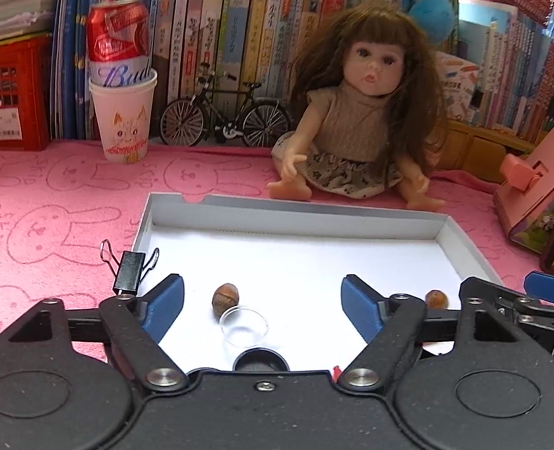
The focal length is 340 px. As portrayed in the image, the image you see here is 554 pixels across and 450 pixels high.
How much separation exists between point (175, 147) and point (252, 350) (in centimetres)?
28.7

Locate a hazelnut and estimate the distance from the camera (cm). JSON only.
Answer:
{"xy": [225, 299], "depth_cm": 21.6}

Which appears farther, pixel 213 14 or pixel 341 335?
pixel 213 14

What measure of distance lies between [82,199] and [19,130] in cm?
16.9

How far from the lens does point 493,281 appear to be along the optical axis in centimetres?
25.9

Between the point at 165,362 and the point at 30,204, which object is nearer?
the point at 165,362

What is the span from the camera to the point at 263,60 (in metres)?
0.403

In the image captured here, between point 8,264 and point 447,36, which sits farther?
point 447,36

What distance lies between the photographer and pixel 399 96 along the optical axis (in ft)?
1.099

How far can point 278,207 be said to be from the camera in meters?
0.289

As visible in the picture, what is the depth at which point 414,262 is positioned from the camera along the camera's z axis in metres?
0.307

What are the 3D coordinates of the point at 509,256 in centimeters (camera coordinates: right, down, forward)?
(29.6, 4.5, 35.2)

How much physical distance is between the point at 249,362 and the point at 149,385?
141 mm

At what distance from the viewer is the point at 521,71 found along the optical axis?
450 mm

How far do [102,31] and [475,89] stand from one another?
1.733ft

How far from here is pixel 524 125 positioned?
0.528m

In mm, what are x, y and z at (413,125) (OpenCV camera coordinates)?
(158, -111, 349)

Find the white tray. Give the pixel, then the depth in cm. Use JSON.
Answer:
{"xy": [470, 251], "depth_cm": 29.4}

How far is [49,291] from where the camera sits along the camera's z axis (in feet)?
0.656
